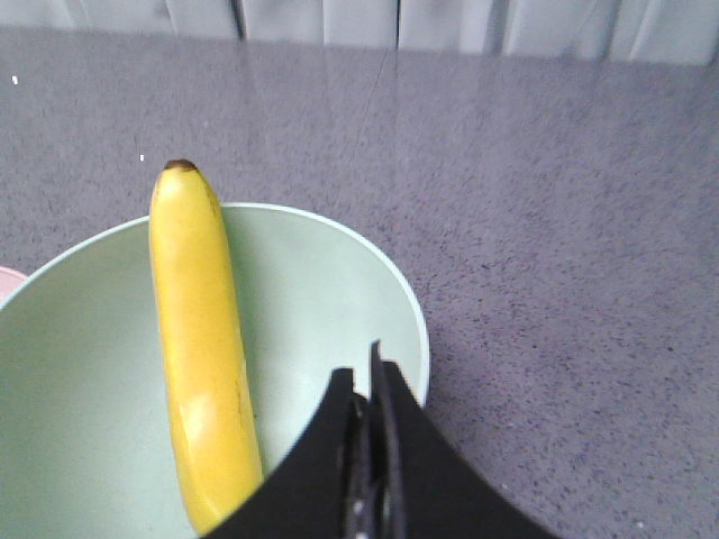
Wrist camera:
Q: Distance from camera: which is greater, point x=35, y=508 or point x=71, y=335? Tell me briefly.
A: Of point x=35, y=508 and point x=71, y=335, the one farther from the camera is point x=71, y=335.
Q: From the camera's point of view, is point x=463, y=440 more than 500mm away? Return a boolean.
A: false
Q: Check whether the distance from the camera to point x=106, y=426 exceeds 120mm. Return a boolean.
A: true
